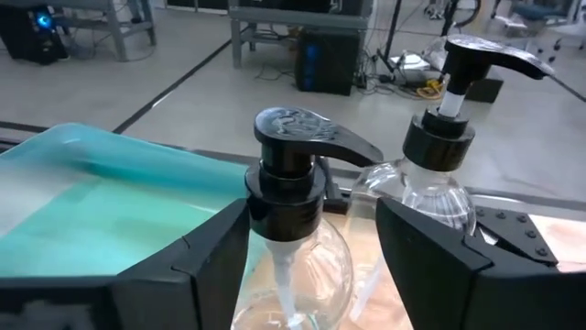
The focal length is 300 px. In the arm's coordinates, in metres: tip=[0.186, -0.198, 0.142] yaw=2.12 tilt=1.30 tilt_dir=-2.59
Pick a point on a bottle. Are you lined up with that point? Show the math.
Bottle: at (296, 289)
Going straight down, the gripper lands at: (320, 215)
Gap right in the image ≈ -0.008 m
Gap up in the image ≈ -0.010 m
Image right, in the arm's axes = (cos(yaw), sin(yaw)) = (cos(2.12), sin(2.12)) = (-0.522, 0.853)
Image up, in the arm's axes = (-sin(yaw), cos(yaw)) = (-0.853, -0.522)
Move = gap right × image right + gap up × image up = -0.008 × (-0.522, 0.853) + (-0.010) × (-0.853, -0.522) = (0.013, -0.002) m
New position = tip + move = (0.186, -0.198) + (0.013, -0.002) = (0.199, -0.200) m
Length of the move = √(0.013² + (-0.002)²) = 0.013 m
Lined up (within 0.02 m)? 0.013 < 0.02, so yes
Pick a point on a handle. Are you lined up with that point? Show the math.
Handle: at (298, 136)
Going straight down, the gripper lands at: (320, 215)
Gap right in the image ≈ -0.009 m
Gap up in the image ≈ 0.001 m
Image right, in the arm's axes = (cos(yaw), sin(yaw)) = (cos(2.12), sin(2.12)) = (-0.522, 0.853)
Image up, in the arm's axes = (-sin(yaw), cos(yaw)) = (-0.853, -0.522)
Move = gap right × image right + gap up × image up = -0.009 × (-0.522, 0.853) + 0.001 × (-0.853, -0.522) = (0.004, -0.008) m
New position = tip + move = (0.186, -0.198) + (0.004, -0.008) = (0.190, -0.206) m
Length of the move = √(0.004² + (-0.008)²) = 0.009 m
Lined up (within 0.02 m)? 0.009 < 0.02, so yes
